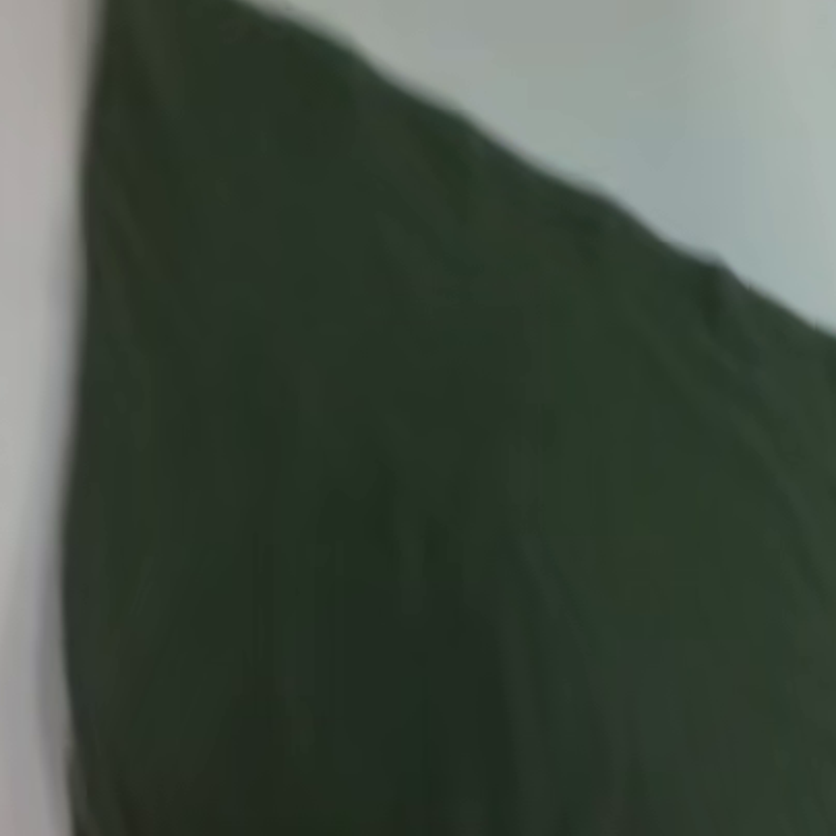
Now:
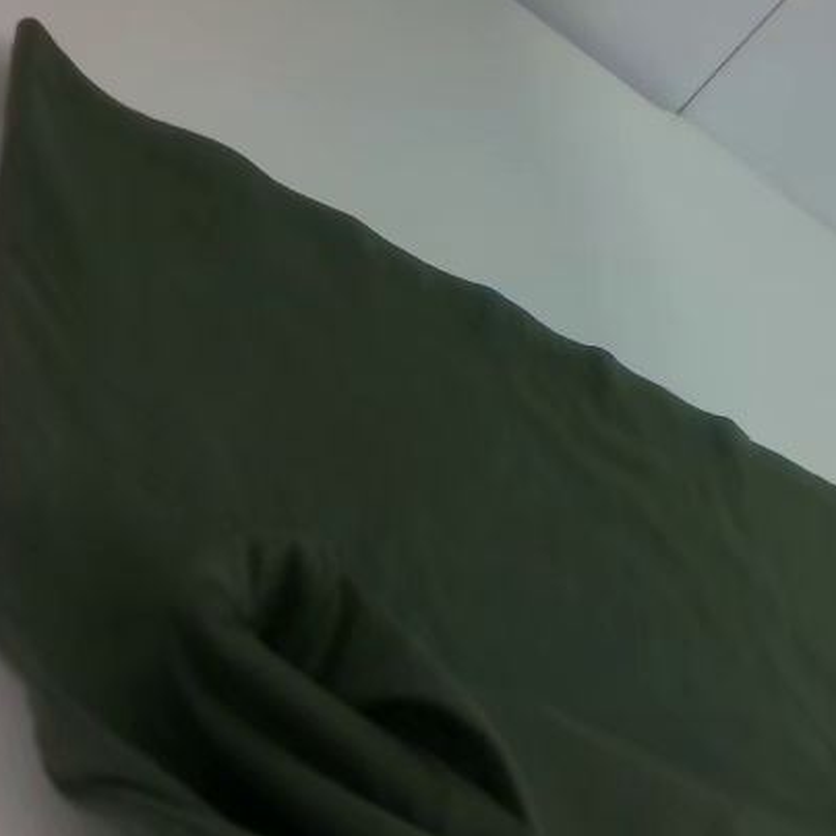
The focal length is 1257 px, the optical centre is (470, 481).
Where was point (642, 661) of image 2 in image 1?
[733, 609]
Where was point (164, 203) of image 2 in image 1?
[265, 108]
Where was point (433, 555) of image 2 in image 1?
[522, 495]
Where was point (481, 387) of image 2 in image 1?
[586, 309]
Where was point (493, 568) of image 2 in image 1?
[584, 508]
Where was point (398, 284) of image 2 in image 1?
[506, 194]
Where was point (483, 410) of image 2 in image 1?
[586, 335]
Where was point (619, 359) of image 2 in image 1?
[734, 269]
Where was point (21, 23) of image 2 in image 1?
out of view
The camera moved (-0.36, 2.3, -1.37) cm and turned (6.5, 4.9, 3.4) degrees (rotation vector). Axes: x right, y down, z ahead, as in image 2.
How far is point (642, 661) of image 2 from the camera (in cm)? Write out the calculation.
In image 1: (733, 609)
Lens distortion: small
Without the rotation = (733, 609) rotated by (-6.5, -4.9, -3.4) degrees = (637, 740)
Shift in y = 740 - 661 = 79 px
Pixels from centre = 740 - 481 = 259 px
Depth = (focal length * move down - pixels from centre * move ahead) / shift = (1257 * 2.3 - 259 * (-1.37)) / 79 = (2891.1 - (-354.83)) / 79 = 3245.93 / 79 = 41.1 cm
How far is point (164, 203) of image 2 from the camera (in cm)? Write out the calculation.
In image 1: (265, 108)
Lens distortion: small
Without the rotation = (265, 108) rotated by (-6.5, -4.9, -3.4) degrees = (142, 269)
Shift in y = 269 - 203 = 66 px
Pixels from centre = 269 - 481 = -212 px
Depth = (focal length * move down - pixels from centre * move ahead) / shift = (1257 * 2.3 - (-212) * (-1.37)) / 66 = (2891.1 - 290.44) / 66 = 2600.66 / 66 = 39.4 cm
